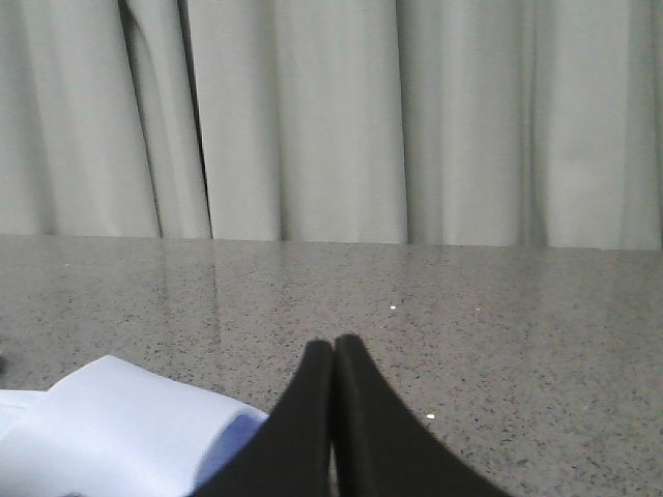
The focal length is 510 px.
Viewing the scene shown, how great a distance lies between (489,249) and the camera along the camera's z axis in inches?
24.00

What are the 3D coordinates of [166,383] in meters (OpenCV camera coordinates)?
(-0.084, 0.073, 0.253)

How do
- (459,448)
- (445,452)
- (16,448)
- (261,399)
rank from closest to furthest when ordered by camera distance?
1. (445,452)
2. (16,448)
3. (459,448)
4. (261,399)

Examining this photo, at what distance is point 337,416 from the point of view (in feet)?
0.30

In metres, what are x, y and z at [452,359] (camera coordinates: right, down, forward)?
(0.082, 0.086, 0.358)

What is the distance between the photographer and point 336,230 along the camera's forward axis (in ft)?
2.18

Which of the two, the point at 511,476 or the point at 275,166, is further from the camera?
the point at 275,166

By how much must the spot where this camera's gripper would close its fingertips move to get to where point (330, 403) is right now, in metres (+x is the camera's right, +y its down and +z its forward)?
(-0.001, -0.003, -0.030)

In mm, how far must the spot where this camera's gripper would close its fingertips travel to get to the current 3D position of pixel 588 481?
194

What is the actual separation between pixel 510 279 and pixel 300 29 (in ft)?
1.27

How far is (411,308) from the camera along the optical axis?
44.6 cm

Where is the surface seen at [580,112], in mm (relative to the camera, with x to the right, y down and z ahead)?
(276, -141, 575)

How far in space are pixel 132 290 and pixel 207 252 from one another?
0.13 metres

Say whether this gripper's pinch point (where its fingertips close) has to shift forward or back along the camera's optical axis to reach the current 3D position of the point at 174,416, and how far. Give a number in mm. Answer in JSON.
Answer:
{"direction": "forward", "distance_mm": 108}

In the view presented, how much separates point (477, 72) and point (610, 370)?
365 millimetres

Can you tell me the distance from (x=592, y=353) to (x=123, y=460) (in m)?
0.31

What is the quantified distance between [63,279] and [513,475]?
483 mm

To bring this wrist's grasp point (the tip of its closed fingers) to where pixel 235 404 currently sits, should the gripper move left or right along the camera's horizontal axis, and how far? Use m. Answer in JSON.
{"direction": "left", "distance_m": 0.050}

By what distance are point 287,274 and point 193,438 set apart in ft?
1.07

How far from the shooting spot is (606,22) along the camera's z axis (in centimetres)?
54.5

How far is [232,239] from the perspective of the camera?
2.229ft

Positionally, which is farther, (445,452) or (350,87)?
(350,87)

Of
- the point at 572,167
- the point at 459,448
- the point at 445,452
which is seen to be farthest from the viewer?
the point at 572,167

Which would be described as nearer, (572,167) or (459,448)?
(459,448)

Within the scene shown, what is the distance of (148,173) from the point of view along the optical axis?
2.272 ft

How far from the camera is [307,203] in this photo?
2.207 ft

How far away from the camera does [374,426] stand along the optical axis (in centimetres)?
7.8
